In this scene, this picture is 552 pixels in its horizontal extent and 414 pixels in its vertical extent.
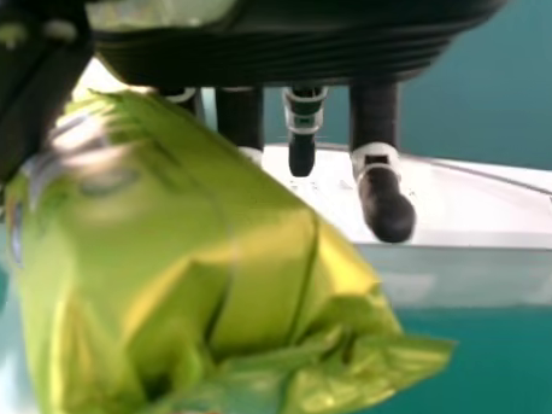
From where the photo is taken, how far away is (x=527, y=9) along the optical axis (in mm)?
546

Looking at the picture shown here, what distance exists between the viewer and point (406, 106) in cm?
55.4

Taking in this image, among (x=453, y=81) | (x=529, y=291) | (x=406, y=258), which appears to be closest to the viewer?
(x=529, y=291)

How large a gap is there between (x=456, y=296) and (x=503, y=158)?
301mm

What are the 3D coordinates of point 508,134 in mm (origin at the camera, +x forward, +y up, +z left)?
(577, 99, -319)

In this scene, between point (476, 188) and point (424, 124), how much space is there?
10.5cm

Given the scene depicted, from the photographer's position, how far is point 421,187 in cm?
51.3

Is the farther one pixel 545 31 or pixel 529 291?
pixel 545 31

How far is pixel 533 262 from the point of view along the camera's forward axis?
463mm

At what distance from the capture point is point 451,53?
0.55 meters

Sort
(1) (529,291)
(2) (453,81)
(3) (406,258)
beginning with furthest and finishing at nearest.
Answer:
(2) (453,81)
(3) (406,258)
(1) (529,291)

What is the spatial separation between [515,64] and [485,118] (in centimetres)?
9.1

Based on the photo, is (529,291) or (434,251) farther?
(434,251)

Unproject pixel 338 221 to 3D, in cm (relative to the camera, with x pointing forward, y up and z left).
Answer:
(47.2, -1.5, -6.5)

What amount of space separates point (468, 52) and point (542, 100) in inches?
5.47

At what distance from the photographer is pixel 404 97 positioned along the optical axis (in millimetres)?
551

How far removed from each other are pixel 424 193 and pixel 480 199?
7.5 cm

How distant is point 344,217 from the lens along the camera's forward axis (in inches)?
18.73

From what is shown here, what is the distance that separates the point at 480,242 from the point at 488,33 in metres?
0.28

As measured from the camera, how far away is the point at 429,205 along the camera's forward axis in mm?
500

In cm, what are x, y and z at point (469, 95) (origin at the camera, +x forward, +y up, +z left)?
(56.1, 14.6, -25.6)

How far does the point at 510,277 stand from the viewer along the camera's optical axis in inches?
16.47
